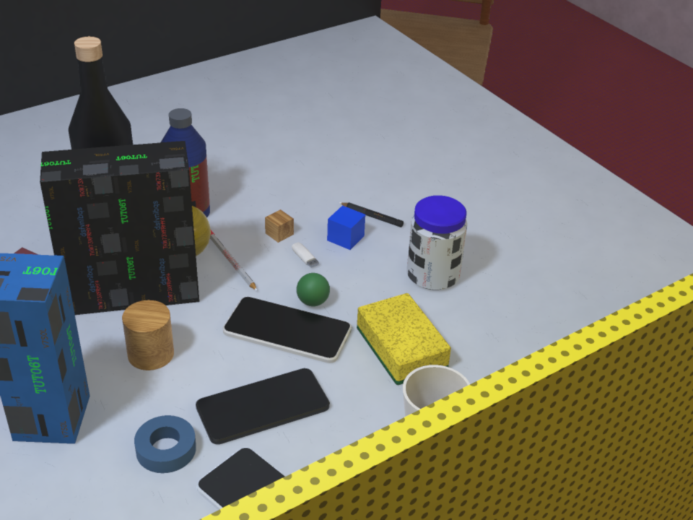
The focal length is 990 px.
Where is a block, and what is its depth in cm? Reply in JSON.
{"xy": [346, 227], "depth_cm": 133.0}
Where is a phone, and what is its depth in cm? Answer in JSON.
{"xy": [261, 406], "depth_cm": 111.2}
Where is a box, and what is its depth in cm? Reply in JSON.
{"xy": [40, 351], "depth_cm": 98.2}
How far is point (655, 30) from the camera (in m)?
3.911
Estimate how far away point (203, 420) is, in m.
1.093
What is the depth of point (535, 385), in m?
0.605
